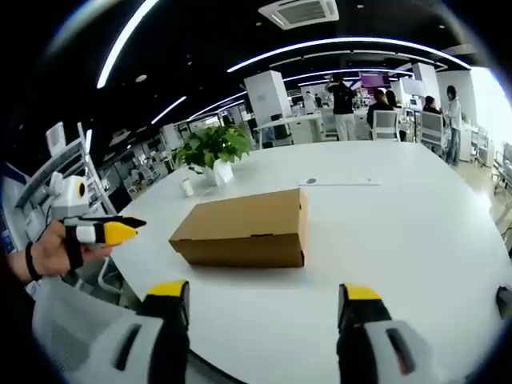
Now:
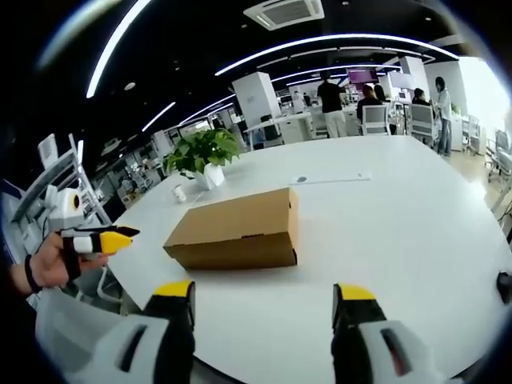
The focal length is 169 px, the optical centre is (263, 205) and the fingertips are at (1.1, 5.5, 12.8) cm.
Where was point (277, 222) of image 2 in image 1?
[287, 222]
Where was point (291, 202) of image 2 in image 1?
[301, 204]
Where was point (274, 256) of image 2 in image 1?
[282, 256]
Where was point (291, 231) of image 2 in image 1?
[301, 233]
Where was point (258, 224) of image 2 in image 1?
[267, 224]
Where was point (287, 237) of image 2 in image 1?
[296, 238]
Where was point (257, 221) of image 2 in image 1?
[266, 220]
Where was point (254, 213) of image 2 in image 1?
[264, 212]
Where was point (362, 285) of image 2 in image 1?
[368, 285]
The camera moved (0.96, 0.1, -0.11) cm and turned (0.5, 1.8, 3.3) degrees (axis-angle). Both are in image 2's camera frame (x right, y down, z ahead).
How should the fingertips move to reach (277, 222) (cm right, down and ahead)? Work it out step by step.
In image 1: (287, 222)
Lens distortion: small
Without the rotation = (287, 222) rotated by (-0.5, -1.8, -3.3) degrees = (283, 222)
Parallax in x = 283 - 277 = 6 px, too small to triangulate
Depth ~ 28.6 cm
Right of the camera = (x - centre x) * depth / focal length = (277 - 263) * 28.6 / 169 = 2.4 cm
Down from the camera = (y - centre y) * depth / focal length = (222 - 205) * 28.6 / 169 = 2.9 cm
Offset = (right, down, depth) - fingertips = (2.4, 2.9, 28.6) - (1.1, 5.5, 12.8) = (1.3, -2.6, 15.8) cm
If I closed now, would that point be between the fingertips? no
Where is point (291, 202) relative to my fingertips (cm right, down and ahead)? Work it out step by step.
In image 1: (301, 204)
Lens distortion: small
Without the rotation = (301, 204) rotated by (-0.5, -1.8, -3.3) degrees = (295, 203)
Parallax in x = 295 - 291 = 4 px, too small to triangulate
Depth ~ 34.1 cm
Right of the camera ~ 5.8 cm
Down from the camera ~ -0.6 cm
Offset = (right, down, depth) - fingertips = (5.8, -0.6, 34.1) - (1.1, 5.5, 12.8) = (4.7, -6.1, 21.3) cm
If I closed now, would that point be between the fingertips? no
